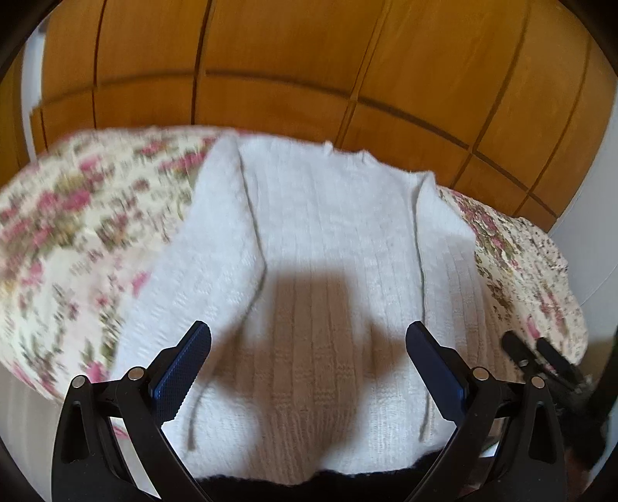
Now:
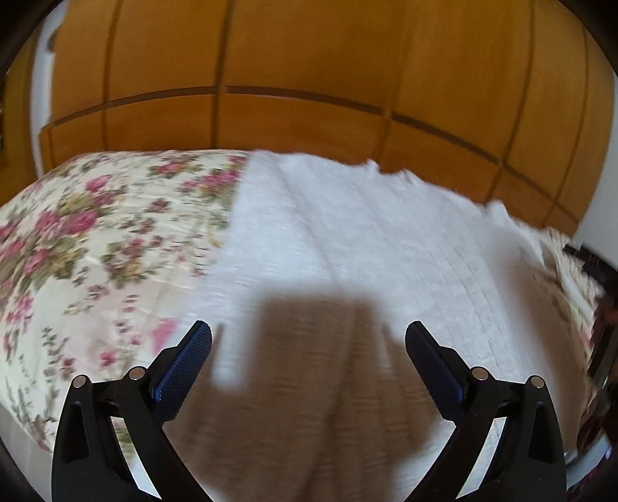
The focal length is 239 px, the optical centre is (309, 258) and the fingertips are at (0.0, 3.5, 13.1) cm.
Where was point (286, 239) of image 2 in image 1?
[226, 215]
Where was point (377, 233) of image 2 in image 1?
[308, 209]
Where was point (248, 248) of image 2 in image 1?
[202, 222]
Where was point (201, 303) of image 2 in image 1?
[165, 261]
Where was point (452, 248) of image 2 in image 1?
[378, 226]
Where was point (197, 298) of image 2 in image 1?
[164, 258]
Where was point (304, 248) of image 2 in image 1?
[237, 222]
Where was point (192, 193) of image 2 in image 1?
[168, 173]
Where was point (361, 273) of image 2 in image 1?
[283, 242]
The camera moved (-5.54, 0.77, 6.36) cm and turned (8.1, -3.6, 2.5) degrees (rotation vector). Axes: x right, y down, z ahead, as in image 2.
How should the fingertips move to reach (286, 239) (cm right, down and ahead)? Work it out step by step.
Same point in image 1: (226, 215)
Lens distortion: too large to triangulate
Depth by eye ≈ 18.7 cm
Right of the camera = (x − centre x) × depth ÷ focal length = (286 − 309) × 18.7 ÷ 239 = -1.8 cm
Down from the camera = (y − centre y) × depth ÷ focal length = (239 − 258) × 18.7 ÷ 239 = -1.5 cm
From the fingertips = (right, down, depth) − fingertips = (-1.8, -1.5, 18.7) − (0.0, 3.5, 13.1) = (-1.8, -5.0, 5.6) cm
Between the fingers? no
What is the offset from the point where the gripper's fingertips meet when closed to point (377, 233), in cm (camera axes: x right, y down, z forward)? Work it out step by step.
Same point in image 1: (308, 209)
Lens distortion: small
Without the rotation = (308, 209) rotated by (-8.1, 3.6, -2.5) degrees = (322, 243)
Shift in x = 322 − 377 = -55 px
Pixels from centre = 322 − 309 = 13 px
Depth = (focal length × move right − pixels from centre × move ahead) ÷ shift = (239 × (-5.54) − 13 × 6.36) ÷ (-55) = (-1324.06 − 82.68) ÷ (-55) = -1406.74 ÷ (-55) = 25.6 cm
Right of the camera ≈ 7.5 cm
Down from the camera ≈ -2.8 cm
From the fingertips = (right, down, depth) − fingertips = (7.5, -2.8, 25.6) − (0.0, 3.5, 13.1) = (7.5, -6.3, 12.5) cm
Between the fingers? no
